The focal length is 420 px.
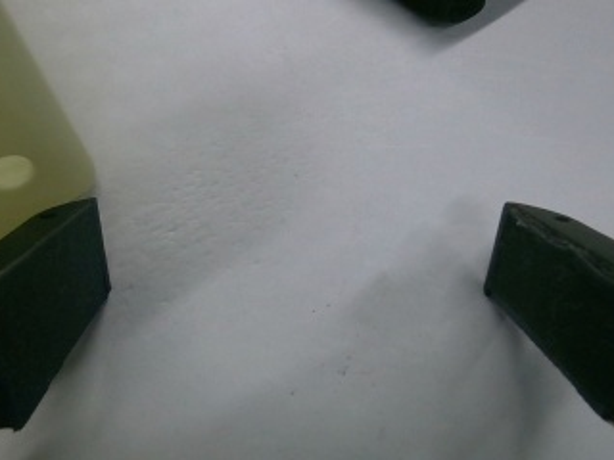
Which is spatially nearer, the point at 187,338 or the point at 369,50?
the point at 187,338

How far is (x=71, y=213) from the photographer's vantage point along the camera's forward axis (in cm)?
7.6

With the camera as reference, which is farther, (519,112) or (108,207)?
(519,112)

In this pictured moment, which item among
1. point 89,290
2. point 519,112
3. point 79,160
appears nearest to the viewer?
point 89,290

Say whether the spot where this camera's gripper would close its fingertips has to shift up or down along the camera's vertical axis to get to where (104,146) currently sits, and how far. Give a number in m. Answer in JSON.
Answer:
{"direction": "up", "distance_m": 0.018}

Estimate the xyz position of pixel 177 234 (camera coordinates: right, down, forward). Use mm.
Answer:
(-32, 1, 100)

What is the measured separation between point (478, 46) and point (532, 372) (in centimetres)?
9.9

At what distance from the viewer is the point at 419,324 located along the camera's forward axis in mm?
97

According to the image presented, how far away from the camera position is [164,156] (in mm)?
109

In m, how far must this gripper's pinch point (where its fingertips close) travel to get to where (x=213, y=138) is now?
0.030

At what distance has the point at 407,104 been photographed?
0.406 ft

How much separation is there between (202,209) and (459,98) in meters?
0.082

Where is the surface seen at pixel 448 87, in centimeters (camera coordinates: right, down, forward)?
(4.2, -4.3, 12.8)

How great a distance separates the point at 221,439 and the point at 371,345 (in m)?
0.037

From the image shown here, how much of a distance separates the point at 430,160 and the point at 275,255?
0.167ft

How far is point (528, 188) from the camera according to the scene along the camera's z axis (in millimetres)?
115

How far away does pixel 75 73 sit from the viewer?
4.64 inches

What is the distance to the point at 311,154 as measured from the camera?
4.46 inches

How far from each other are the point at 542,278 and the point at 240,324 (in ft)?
0.196

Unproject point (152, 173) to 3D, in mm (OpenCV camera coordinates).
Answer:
(-41, -15, 107)

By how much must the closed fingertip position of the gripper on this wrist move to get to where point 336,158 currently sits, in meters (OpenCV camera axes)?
(0.013, -0.015, 0.006)

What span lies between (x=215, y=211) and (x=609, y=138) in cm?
11.3

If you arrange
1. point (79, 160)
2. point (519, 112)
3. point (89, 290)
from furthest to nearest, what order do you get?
1. point (519, 112)
2. point (79, 160)
3. point (89, 290)

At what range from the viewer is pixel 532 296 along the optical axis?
7.9 cm

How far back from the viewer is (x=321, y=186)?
0.109m

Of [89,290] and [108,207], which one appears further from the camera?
[108,207]

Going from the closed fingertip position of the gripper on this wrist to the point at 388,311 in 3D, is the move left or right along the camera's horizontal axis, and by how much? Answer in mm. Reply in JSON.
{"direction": "right", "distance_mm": 23}
